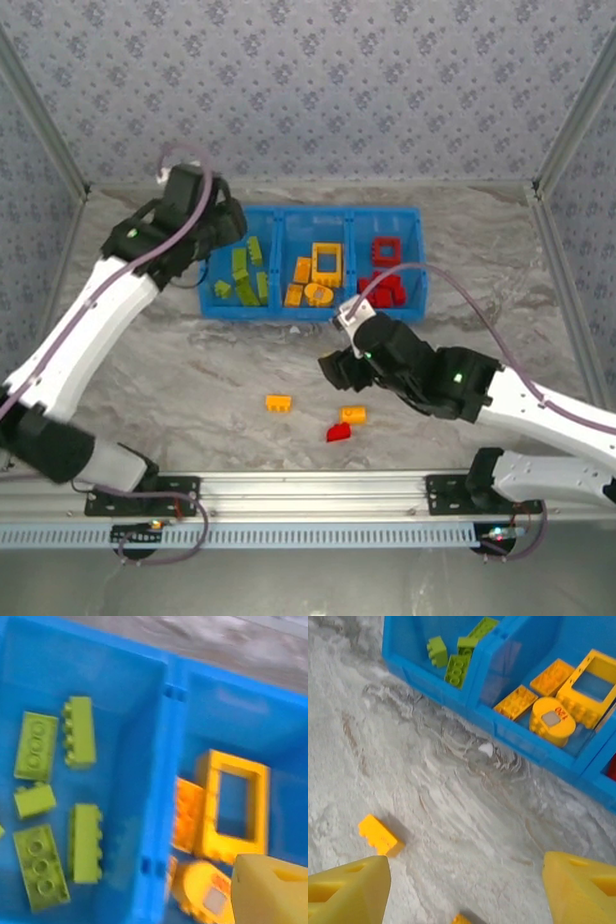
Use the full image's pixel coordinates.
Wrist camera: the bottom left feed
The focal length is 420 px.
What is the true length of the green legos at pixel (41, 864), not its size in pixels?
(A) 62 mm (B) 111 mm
A
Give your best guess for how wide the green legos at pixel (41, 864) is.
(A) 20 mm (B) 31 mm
B
